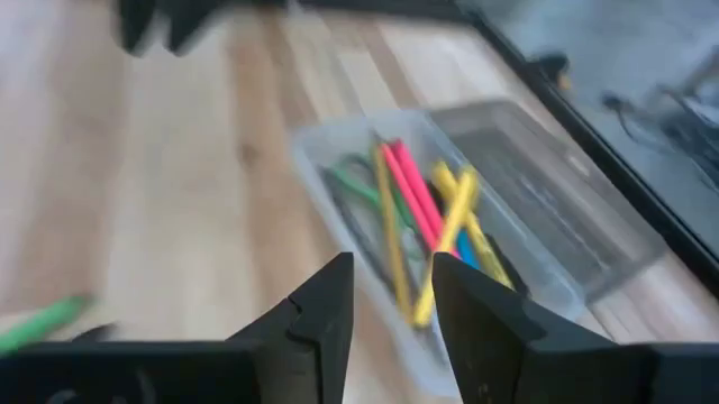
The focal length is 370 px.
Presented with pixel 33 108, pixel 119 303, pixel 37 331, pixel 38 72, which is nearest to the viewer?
pixel 37 331

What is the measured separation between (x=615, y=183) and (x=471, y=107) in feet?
0.619

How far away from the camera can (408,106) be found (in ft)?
1.355

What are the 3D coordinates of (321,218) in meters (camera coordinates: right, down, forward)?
(-0.030, 0.010, 0.284)

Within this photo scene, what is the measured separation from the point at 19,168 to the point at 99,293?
0.117 meters

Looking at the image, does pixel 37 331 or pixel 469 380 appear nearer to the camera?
pixel 469 380

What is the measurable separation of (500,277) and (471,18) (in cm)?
50.3

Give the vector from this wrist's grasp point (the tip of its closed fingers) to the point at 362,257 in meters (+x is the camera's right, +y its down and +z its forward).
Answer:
(-0.010, 0.014, 0.118)

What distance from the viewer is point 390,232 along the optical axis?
26.9 centimetres

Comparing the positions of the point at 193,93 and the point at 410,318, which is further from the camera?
the point at 193,93

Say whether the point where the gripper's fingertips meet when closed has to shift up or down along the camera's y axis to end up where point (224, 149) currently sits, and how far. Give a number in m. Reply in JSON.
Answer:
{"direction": "up", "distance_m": 0.065}

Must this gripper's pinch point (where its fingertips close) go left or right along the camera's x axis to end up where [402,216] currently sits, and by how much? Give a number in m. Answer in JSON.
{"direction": "right", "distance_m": 0.022}

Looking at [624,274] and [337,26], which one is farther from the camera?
[337,26]

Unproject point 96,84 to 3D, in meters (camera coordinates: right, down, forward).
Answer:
(-0.231, -0.106, 0.316)

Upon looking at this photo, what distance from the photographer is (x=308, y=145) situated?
29.3 centimetres

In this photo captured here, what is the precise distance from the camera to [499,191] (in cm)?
35.0

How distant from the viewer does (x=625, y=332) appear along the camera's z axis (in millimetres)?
288

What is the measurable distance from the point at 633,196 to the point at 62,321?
1.650 feet

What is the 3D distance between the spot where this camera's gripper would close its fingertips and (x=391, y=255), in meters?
0.156

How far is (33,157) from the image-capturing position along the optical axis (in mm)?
255

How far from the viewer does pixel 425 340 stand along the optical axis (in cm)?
23.1

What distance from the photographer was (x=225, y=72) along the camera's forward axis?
371 millimetres

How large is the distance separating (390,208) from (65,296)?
210 mm

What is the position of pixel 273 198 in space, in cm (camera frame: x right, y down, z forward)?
(-6.8, -0.6, 28.5)

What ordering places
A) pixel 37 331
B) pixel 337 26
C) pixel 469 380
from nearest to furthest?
pixel 469 380, pixel 37 331, pixel 337 26

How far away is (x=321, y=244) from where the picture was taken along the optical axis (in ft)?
0.885

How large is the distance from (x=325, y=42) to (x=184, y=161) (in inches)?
10.29
